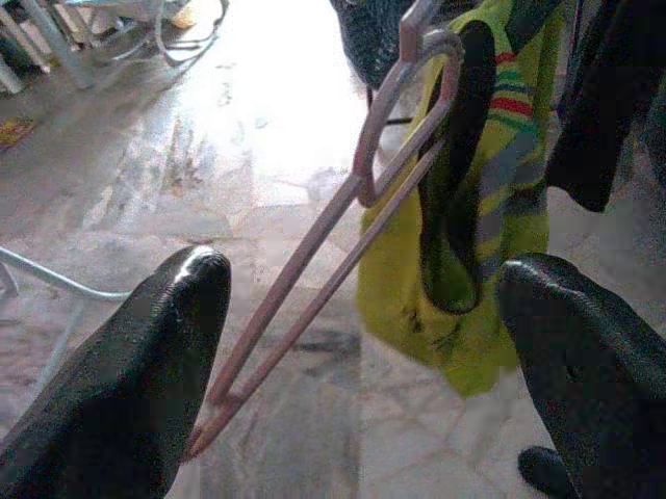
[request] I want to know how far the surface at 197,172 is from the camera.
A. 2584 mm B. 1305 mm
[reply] B
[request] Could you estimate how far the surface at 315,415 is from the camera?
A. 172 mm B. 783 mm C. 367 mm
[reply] B
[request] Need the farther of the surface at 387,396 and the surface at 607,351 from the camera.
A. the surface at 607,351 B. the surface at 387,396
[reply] B
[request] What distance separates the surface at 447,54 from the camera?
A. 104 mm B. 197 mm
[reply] B
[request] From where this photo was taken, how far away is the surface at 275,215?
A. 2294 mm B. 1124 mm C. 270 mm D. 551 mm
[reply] B
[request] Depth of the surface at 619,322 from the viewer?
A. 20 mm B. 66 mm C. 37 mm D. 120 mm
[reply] B
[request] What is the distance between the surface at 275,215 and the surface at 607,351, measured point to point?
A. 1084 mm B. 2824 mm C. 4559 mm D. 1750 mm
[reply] A
